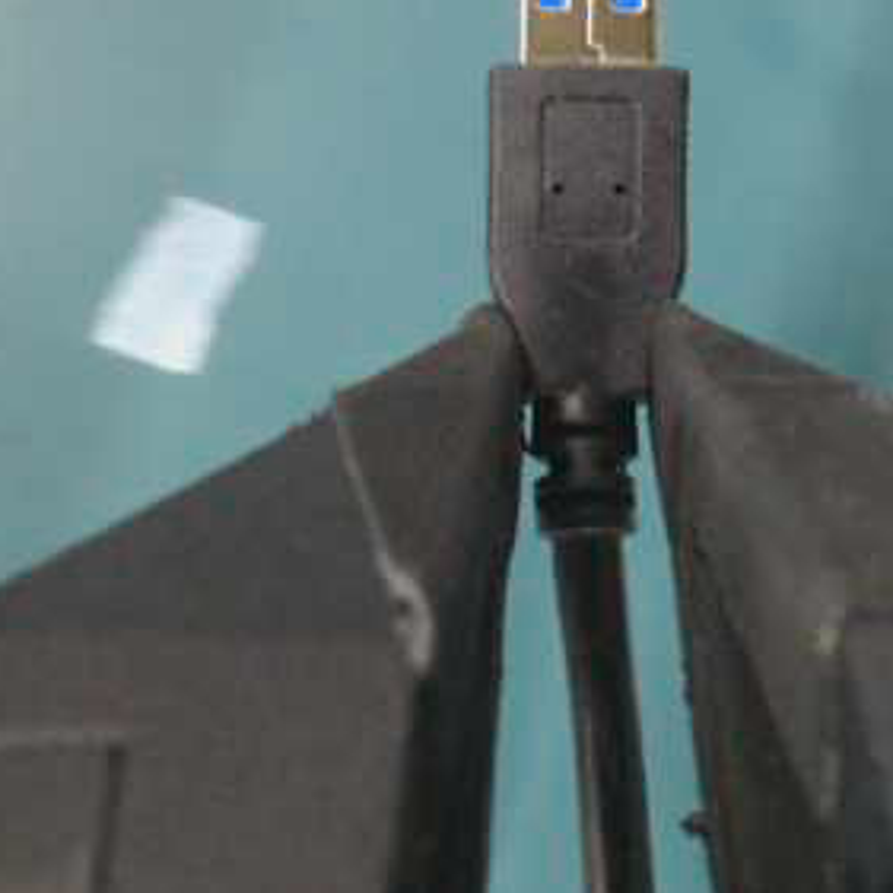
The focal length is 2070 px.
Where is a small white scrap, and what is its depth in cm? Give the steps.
Pixel: (154, 319)
Edge pixels: (137, 361), (214, 208)
Size in pixels = √((214 - 137)² + (361 - 208)²) = 171 px
Real size ≈ 1.8 cm
Distance from the camera = focal length · real size / size in pixels = 2070 · 1.8 / 171 = 21.8 cm
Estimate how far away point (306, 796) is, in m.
0.07
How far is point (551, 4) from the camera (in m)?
0.16
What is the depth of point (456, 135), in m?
0.22
